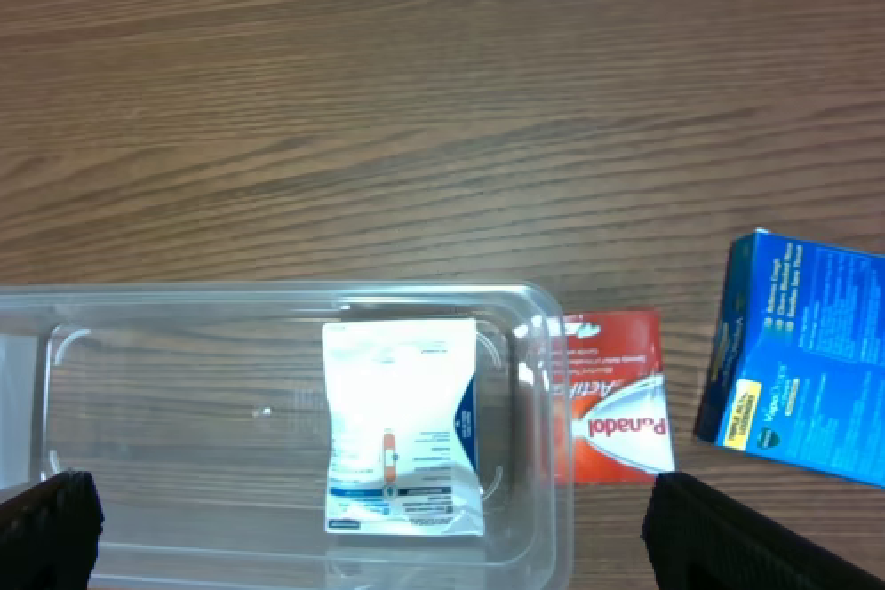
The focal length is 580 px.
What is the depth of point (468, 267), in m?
0.34
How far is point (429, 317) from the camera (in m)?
0.30
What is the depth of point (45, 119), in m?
0.40
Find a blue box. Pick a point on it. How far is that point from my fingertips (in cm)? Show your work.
Where the fingertips would meet: pixel (363, 506), depth ≈ 9.5 cm
Blue box: pixel (821, 302), depth ≈ 28.1 cm
Forward = object depth − fingertip depth = 28.1 − 9.5 = 18.6 cm
Right of the fingertips ≈ 22.6 cm
Down from the fingertips ≈ -3.1 cm
Straight-line distance = √(forward² + right² + down²) = √(18.6² + 22.6² + (-3.1)²) = 29.4 cm
